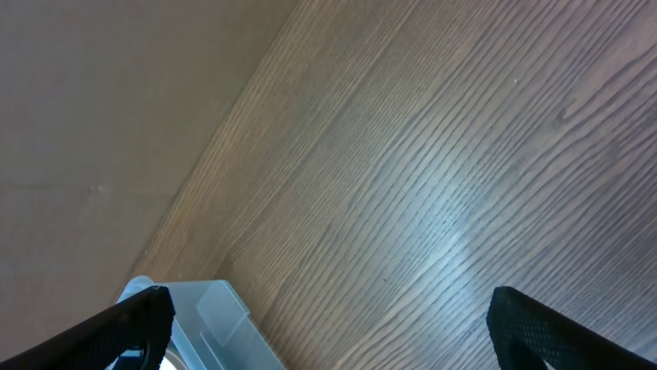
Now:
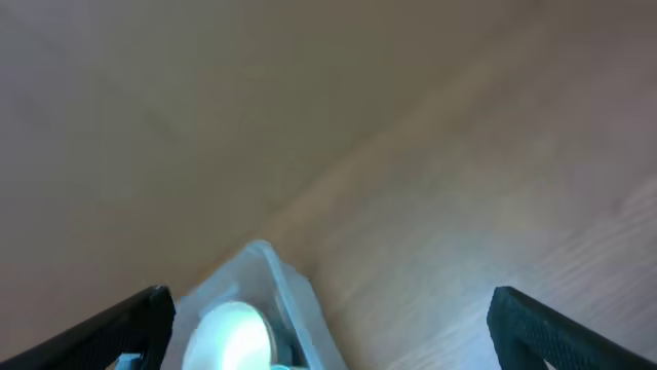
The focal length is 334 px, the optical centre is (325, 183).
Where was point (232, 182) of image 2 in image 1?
[87, 196]
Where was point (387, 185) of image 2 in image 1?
[286, 144]
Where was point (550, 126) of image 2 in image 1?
[469, 23]
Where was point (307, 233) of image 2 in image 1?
[212, 224]
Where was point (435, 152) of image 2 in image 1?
[334, 88]
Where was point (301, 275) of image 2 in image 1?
[216, 280]
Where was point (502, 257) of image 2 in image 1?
[435, 215]
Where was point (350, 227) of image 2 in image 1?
[257, 208]
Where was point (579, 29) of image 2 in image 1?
out of view
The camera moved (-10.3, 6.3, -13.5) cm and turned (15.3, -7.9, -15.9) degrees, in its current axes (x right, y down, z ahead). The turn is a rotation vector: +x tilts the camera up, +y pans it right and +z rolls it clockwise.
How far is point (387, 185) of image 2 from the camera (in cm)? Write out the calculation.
Same point in image 1: (286, 144)
Lens distortion: small
Corrected for the turn = (286, 144) rotated by (-15.3, 7.9, 15.9) degrees = (332, 230)
Parallax in x = 332 - 387 = -55 px
Pixels from centre = 332 - 325 = 7 px
Depth = (focal length * move right - pixels from centre * move ahead) / parallax = (334 * (-10.3) - 7 * (-13.5)) / (-55) = (-3440.2 - (-94.5)) / (-55) = -3345.7 / (-55) = 60.8 cm
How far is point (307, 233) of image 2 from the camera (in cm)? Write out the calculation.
Same point in image 1: (212, 224)
Lens distortion: small
Corrected for the turn = (212, 224) rotated by (-15.3, 7.9, 15.9) degrees = (237, 287)
Parallax in x = 237 - 307 = -70 px
Pixels from centre = 237 - 325 = -88 px
Depth = (focal length * move right - pixels from centre * move ahead) / parallax = (334 * (-10.3) - (-88) * (-13.5)) / (-70) = (-3440.2 - 1188) / (-70) = -4628.2 / (-70) = 66.1 cm
